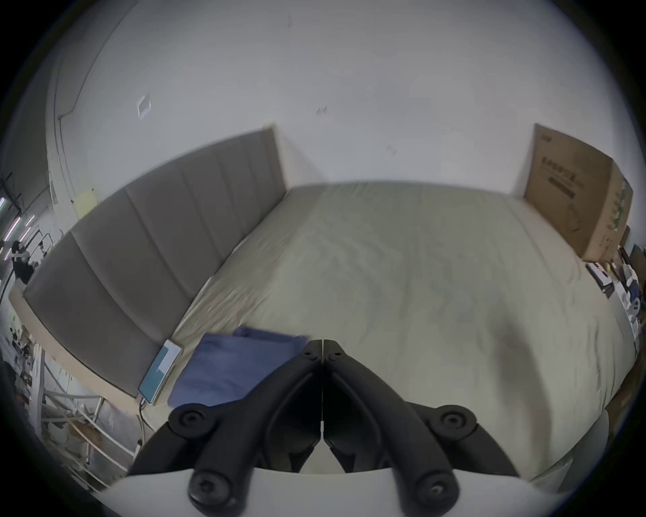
[request] The spot at pixel (259, 322) vs the spot at pixel (327, 243), which is nearer the lens?
[reply] The spot at pixel (259, 322)
[request] depth check: the spot at pixel (206, 293) vs the spot at pixel (394, 307), which is farther
[reply] The spot at pixel (206, 293)
[request] Estimate depth: the spot at pixel (472, 214).
[reply] 60.8cm
[request] Does the spot at pixel (454, 196) lie beyond 200cm of the camera? Return a boolean.
[reply] False
[request] What distance is there between the spot at pixel (206, 293) and the spot at pixel (166, 255)?
[reply] 15.1cm
[request] Estimate the distance that separates the spot at pixel (472, 214) and the spot at pixel (394, 307).
[reply] 59.3cm
[request] depth from camera for the spot at pixel (166, 255)
[reply] 36.7cm
[request] From the spot at pixel (454, 196), how far is the spot at pixel (259, 322)?
[reply] 95.9cm
